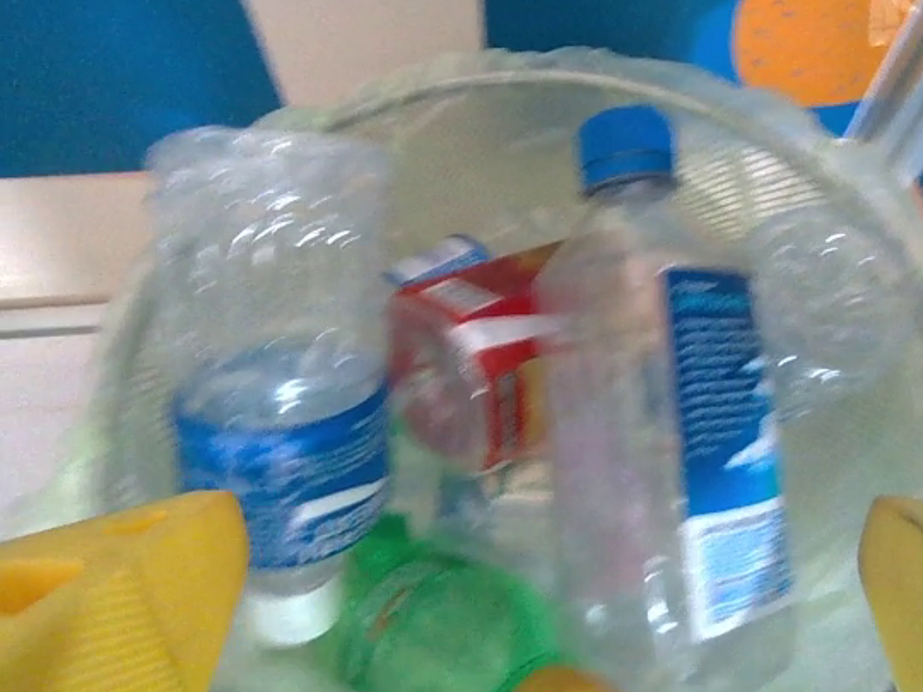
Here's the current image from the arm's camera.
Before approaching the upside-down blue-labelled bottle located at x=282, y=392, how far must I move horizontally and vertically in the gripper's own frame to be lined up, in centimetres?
7.1 cm to the left, 3.2 cm down.
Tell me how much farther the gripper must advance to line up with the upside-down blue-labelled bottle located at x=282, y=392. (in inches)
3.0 in.
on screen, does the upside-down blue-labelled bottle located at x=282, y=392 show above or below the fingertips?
Above.
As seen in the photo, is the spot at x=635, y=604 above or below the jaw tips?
Below.
